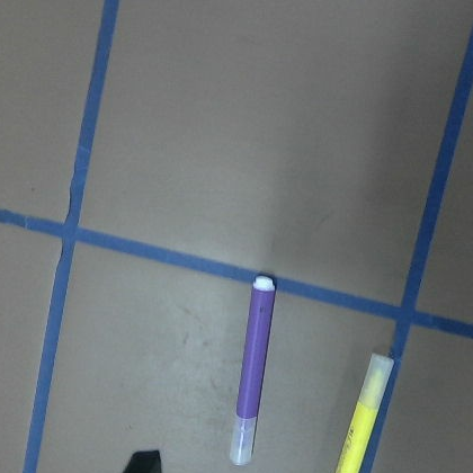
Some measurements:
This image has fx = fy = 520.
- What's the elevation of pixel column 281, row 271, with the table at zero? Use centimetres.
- 0.0cm
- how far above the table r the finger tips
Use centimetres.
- 20.8cm
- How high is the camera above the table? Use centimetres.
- 35.9cm
